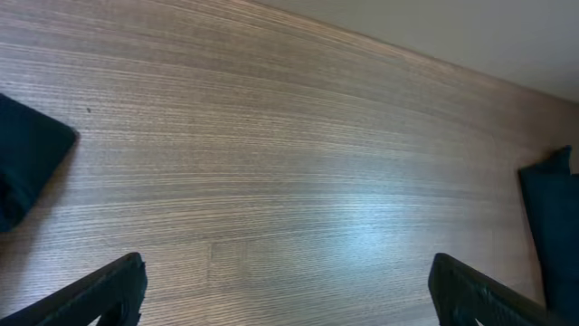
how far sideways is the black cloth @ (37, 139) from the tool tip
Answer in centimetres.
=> Something like 20.3 centimetres left.
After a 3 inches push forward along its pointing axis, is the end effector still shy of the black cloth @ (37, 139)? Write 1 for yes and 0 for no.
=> 1
